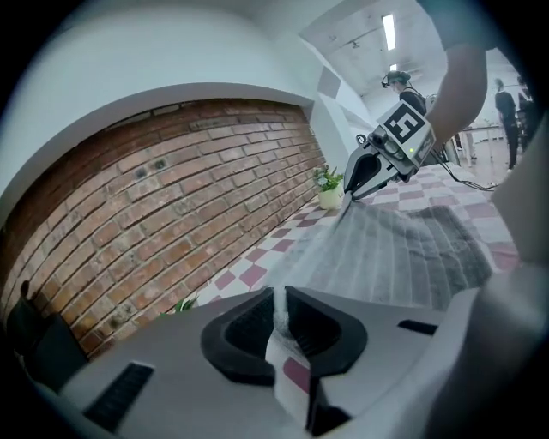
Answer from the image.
- Taking depth into account, what's the distance between pixel (189, 225) and pixel (263, 183)? Reply in plain English.
- Roughly 374 millimetres.
- Taking depth into account, what's the distance between pixel (178, 123) and pixel (266, 312)? Reply in plain English.
- Roughly 661 millimetres.
- Taking depth into account, what's the distance between pixel (188, 298) and pixel (305, 339)? Reply in plain English.
- Roughly 458 millimetres.
- Distance of pixel (178, 123) from the lens? Reply in plain English.
- 365 millimetres from the camera.
- Work out which of pixel (263, 183) and pixel (266, 312) is closer to the camera. Reply in plain English.
- Pixel (266, 312) is nearer the lens.
- Which is nearer in depth, pixel (188, 298) or pixel (258, 309)? Reply in plain English.
- That's pixel (258, 309).
- How far does the camera sit from pixel (189, 225)? Reply in plain English.
- Depth: 396 millimetres.
- depth of pixel (305, 339)
Reply in plain English.
- Roughly 72 millimetres from the viewpoint.
